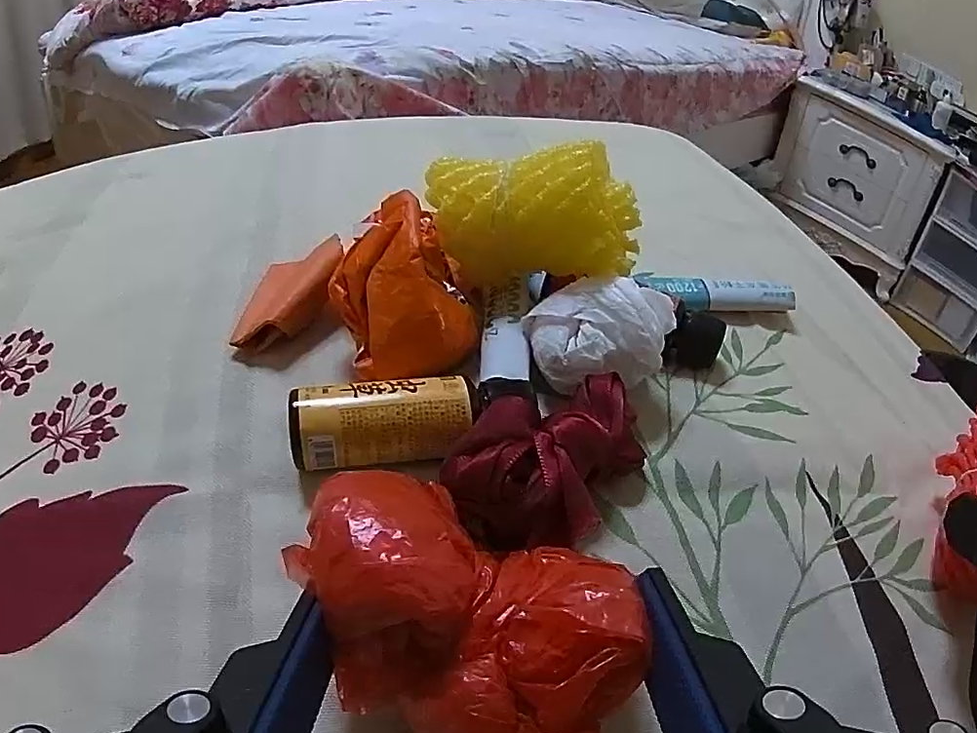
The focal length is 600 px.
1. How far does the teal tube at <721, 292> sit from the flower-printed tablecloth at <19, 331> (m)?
About 0.313 m
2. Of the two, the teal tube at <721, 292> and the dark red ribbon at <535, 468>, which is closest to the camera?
The dark red ribbon
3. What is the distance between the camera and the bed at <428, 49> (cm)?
About 63.0 cm
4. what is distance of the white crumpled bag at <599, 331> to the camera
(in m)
About 0.183 m
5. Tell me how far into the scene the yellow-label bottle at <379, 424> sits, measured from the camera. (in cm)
About 16.0 cm
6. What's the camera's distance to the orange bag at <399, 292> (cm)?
About 17.6 cm
